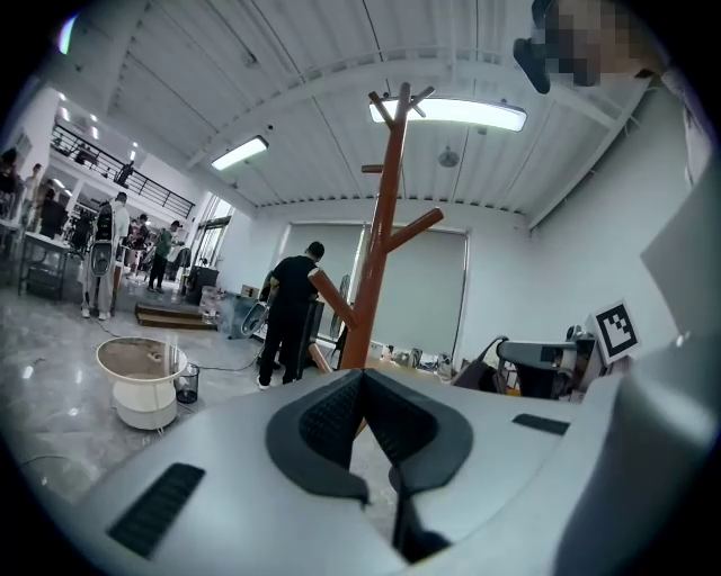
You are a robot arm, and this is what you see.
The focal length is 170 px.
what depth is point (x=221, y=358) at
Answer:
174.1 cm
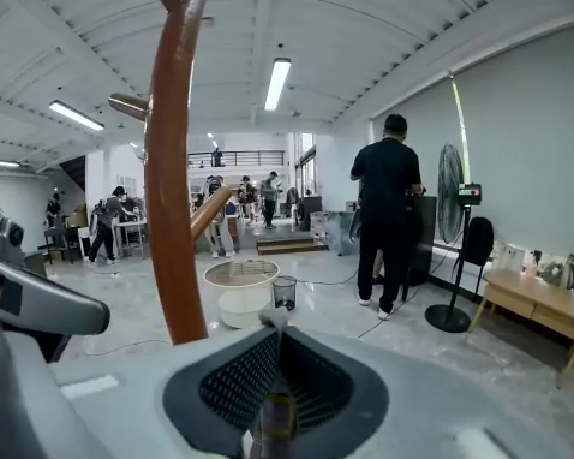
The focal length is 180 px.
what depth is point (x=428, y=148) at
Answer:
195.6 cm
